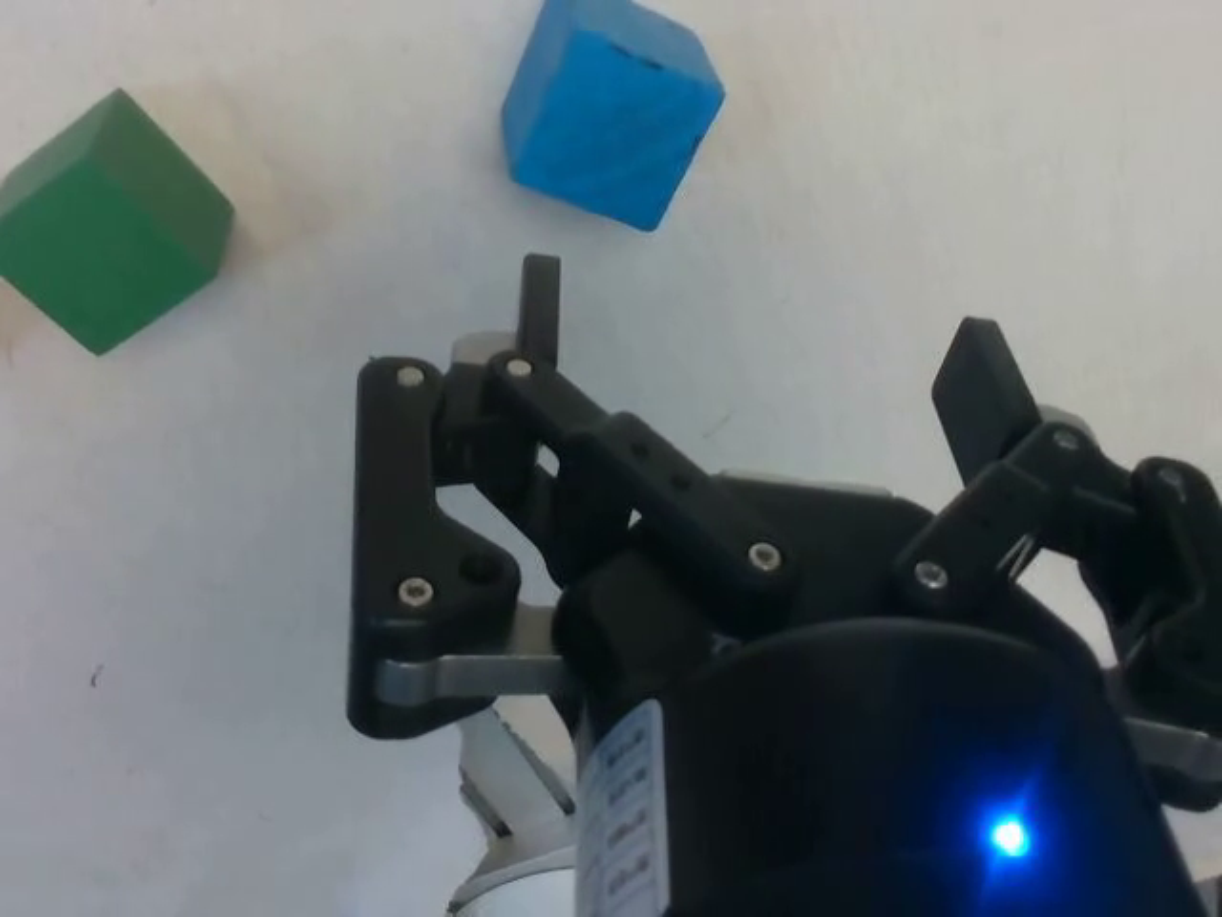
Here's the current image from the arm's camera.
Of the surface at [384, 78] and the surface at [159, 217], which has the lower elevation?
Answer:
The surface at [384, 78].
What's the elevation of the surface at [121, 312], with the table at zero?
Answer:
5.0 centimeters.
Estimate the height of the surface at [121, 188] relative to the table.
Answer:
5.0 centimeters.
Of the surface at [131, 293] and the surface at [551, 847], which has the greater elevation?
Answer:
The surface at [131, 293].
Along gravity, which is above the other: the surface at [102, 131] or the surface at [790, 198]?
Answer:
The surface at [102, 131].
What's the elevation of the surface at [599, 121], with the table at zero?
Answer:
5.2 centimeters.
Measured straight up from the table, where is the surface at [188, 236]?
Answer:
4.2 centimeters.
